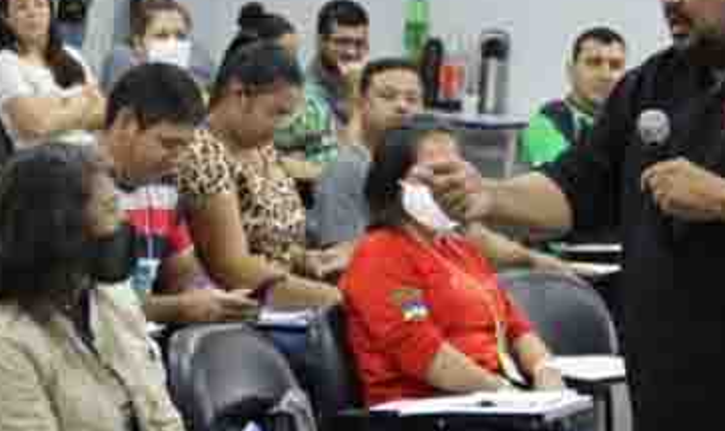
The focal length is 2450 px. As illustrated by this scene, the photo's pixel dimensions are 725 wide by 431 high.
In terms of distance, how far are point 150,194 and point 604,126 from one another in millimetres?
1964

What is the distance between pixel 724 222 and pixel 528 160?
4226 millimetres

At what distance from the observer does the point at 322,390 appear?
5179mm

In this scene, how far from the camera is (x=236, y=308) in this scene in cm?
541

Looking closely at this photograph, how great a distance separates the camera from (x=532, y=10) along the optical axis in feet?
35.9

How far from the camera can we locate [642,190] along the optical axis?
3578mm

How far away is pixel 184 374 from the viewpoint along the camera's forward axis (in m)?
4.71

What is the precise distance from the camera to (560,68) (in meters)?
10.9

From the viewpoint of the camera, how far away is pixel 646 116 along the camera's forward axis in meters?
3.58

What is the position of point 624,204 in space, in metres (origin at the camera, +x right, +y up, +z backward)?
(0.39, 0.02, -3.70)

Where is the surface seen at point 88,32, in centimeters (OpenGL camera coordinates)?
(-120, 80, -1072)

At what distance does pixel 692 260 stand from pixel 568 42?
7.44 metres

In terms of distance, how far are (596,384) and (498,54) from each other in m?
5.56

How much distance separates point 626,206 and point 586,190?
144 millimetres

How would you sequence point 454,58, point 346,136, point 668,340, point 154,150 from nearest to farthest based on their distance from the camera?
1. point 668,340
2. point 154,150
3. point 346,136
4. point 454,58

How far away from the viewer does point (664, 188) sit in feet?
11.0

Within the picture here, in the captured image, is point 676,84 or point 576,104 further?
point 576,104

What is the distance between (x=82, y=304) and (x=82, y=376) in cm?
15

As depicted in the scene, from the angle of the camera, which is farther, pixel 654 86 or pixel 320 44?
pixel 320 44

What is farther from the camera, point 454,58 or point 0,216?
point 454,58

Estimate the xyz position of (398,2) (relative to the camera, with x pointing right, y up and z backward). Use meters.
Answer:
(0.17, 0.98, -11.28)

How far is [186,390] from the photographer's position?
15.4ft

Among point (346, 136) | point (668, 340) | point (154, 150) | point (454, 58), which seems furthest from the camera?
point (454, 58)
